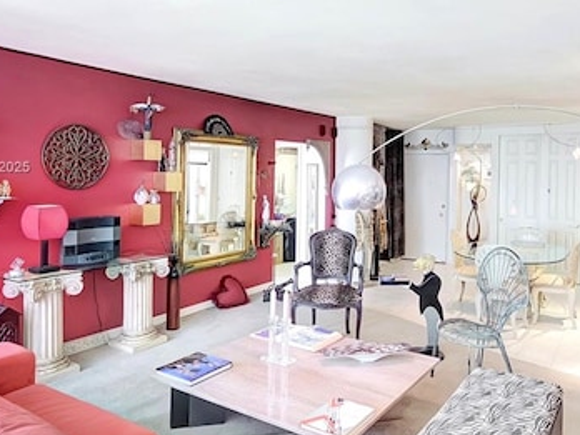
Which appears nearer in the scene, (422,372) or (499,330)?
(422,372)

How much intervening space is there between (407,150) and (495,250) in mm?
4721

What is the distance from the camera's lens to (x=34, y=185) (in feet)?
13.2

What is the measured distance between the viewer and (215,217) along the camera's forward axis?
563cm

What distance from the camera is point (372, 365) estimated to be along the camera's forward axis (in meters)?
2.88

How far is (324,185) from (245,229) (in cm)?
172

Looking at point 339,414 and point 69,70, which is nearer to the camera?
point 339,414

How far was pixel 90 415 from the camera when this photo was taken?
2.37m

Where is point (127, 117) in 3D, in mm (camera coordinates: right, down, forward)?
(-1409, -898, 4597)

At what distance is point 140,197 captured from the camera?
4725 mm

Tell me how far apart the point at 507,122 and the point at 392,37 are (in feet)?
16.0

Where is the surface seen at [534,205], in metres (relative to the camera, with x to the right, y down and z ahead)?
(3.59, -0.17, 7.05)

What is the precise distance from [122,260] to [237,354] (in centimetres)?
177

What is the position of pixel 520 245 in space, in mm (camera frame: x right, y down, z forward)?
(2698, 330, 5661)

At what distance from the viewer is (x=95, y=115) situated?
437cm

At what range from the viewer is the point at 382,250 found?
26.5 ft

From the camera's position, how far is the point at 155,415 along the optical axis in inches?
129

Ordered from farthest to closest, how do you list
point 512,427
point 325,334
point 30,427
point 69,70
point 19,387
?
point 69,70 → point 325,334 → point 19,387 → point 512,427 → point 30,427

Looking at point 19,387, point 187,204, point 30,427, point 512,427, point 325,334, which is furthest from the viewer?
point 187,204

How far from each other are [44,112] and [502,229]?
6145 mm

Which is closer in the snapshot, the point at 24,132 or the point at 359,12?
the point at 359,12

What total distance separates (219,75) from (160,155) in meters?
0.95

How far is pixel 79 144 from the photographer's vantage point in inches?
168
